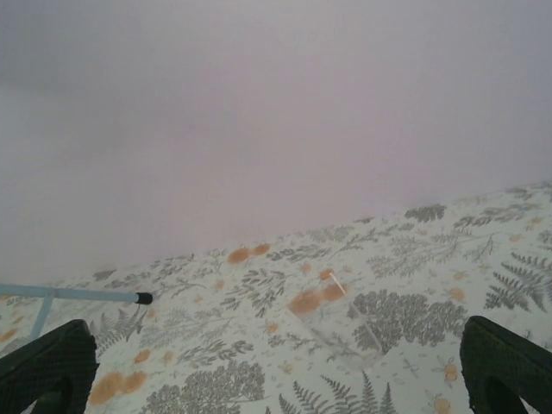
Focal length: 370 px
The image puts the spot at (421,137) at a depth of 500 millimetres.
Ranking the spot at (346,24) and the spot at (410,167) by depth, the farther comes out as the spot at (410,167).
Between the spot at (260,288) and the spot at (66,189), the object deeper in the scene is the spot at (66,189).
Measured from the camera, the spot at (547,67) is 432 millimetres away.
The spot at (92,325) is at a depth of 600 millimetres.
The real-world distance between the spot at (66,189) and the spot at (410,167) is approximately 568 millimetres.
